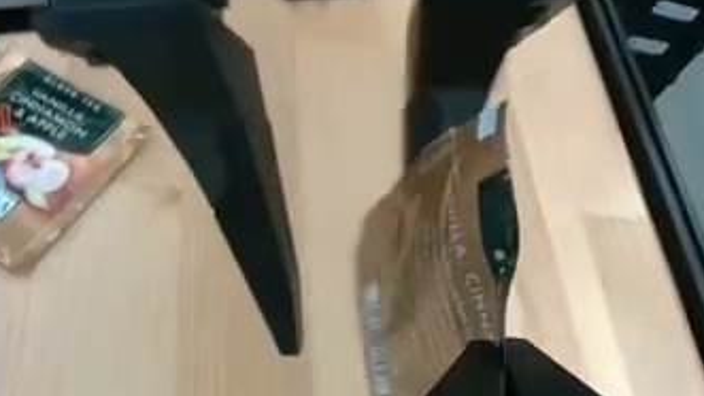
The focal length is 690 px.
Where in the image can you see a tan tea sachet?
(447,267)

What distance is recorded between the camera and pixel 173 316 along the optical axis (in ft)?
0.82

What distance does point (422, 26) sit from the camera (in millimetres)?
131

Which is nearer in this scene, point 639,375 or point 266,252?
point 266,252

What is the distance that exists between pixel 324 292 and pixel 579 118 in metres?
0.19

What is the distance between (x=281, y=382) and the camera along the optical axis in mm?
246

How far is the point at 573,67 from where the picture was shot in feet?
1.32

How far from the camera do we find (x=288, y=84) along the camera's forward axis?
327 millimetres

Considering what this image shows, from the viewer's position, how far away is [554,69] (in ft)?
1.30

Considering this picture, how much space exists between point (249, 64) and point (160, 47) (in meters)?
0.03

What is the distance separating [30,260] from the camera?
0.804 feet

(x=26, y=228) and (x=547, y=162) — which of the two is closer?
(x=26, y=228)

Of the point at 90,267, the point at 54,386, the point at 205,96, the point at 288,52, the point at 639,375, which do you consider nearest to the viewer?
the point at 205,96

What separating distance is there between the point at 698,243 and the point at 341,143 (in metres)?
0.19

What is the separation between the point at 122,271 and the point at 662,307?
0.24m

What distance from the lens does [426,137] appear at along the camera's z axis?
0.467 feet

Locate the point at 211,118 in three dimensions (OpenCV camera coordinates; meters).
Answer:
(-0.027, -0.015, 0.140)

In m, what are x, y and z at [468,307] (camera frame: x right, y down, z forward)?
(0.020, 0.019, 0.115)
